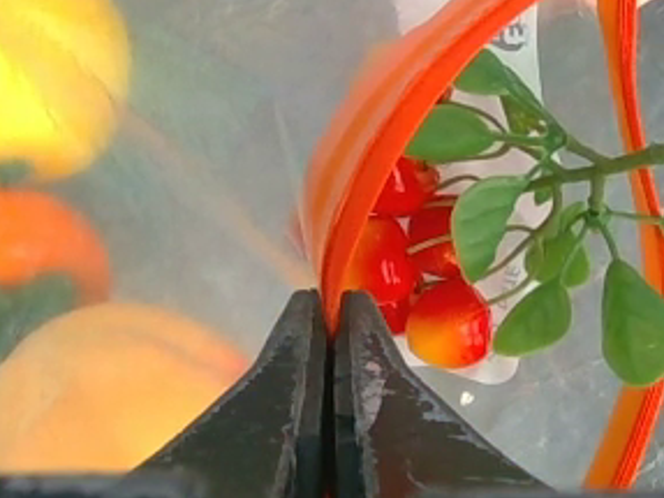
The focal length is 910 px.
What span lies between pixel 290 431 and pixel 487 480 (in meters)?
0.021

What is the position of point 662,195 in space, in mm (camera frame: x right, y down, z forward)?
(180, -29, 487)

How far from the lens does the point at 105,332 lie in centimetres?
26.9

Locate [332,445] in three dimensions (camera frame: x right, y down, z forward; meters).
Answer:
(0.000, 0.020, 0.094)

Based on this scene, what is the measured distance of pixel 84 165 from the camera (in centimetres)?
32.0

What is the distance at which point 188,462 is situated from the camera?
83mm

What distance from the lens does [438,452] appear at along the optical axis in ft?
0.273

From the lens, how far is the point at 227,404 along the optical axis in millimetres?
97

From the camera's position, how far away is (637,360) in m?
0.201

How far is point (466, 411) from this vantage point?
1.425 feet

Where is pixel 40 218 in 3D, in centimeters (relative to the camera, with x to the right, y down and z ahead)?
(-9.9, -1.1, 30.9)

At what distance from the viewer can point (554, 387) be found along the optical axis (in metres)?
0.456

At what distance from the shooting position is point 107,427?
0.825ft
